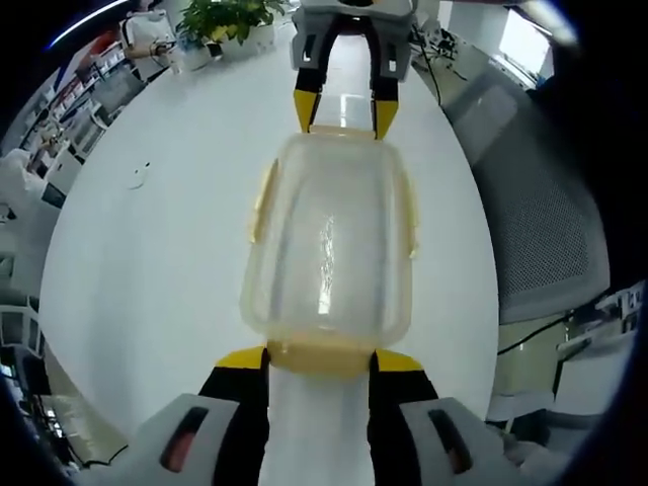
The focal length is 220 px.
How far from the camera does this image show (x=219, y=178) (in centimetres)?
26.8

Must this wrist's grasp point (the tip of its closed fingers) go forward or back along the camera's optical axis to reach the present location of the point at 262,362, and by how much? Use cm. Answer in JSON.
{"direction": "back", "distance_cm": 3.2}

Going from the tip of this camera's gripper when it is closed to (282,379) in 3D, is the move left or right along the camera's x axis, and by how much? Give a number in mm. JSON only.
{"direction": "left", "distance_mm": 35}

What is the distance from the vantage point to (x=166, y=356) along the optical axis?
187 mm

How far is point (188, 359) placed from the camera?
7.38 inches

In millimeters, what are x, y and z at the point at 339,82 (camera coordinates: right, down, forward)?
(41, -363, 357)

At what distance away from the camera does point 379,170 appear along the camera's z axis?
19.9 cm

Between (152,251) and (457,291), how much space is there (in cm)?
39.7

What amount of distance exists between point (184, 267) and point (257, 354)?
187 millimetres

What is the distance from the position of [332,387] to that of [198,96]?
0.66 meters

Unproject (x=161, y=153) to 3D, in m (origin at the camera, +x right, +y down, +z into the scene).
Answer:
(-0.317, -0.194, 0.306)

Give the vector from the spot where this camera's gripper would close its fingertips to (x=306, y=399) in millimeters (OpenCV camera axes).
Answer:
(-12, 97, 51)

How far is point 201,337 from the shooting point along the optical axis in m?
0.20

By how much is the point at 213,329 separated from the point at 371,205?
207 millimetres

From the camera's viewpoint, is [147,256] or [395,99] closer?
[395,99]

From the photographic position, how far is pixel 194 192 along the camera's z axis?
0.860 feet

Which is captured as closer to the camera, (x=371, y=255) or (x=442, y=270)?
(x=371, y=255)

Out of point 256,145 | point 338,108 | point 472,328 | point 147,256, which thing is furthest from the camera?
point 338,108

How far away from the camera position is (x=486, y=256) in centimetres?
22.0

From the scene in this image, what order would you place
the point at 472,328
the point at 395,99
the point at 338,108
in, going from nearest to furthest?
1. the point at 395,99
2. the point at 472,328
3. the point at 338,108

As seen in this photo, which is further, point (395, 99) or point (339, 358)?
point (395, 99)

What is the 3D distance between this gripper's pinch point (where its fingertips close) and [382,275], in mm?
82

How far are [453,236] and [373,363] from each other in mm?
205

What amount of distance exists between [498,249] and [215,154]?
45.9 centimetres

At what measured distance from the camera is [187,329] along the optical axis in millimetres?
200

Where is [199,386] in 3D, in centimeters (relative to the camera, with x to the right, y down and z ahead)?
(-13.6, 15.2, 17.7)

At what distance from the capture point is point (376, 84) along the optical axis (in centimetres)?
13.5
